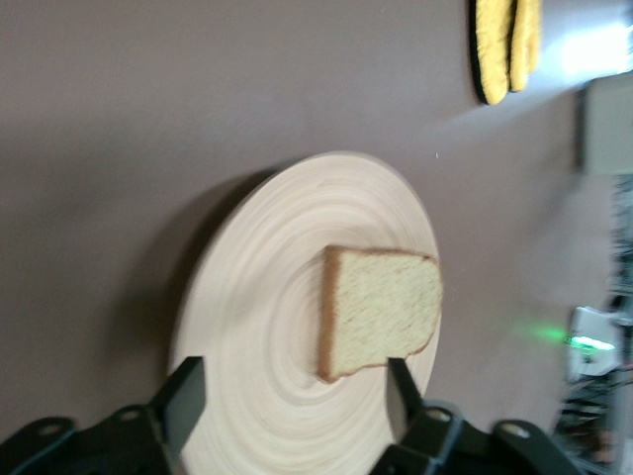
The segment joining the plate at 257,297 and the point at 148,50 has a length of 17.6 centimeters.
Of the plate at 257,297 and the point at 469,254, the shallower in depth is the plate at 257,297.
In camera coordinates, the point at 419,283 has a depth of 39.3 centimeters.
The range from the camera to the point at 434,327 is 42.1 centimeters.
From the viewpoint of this photo, the point at 217,405 is 26.0 centimeters away.
The point at 199,339 has a depth from the camera of 24.1 centimeters.
The point at 148,50 has a depth from the camera of 23.3 centimeters.
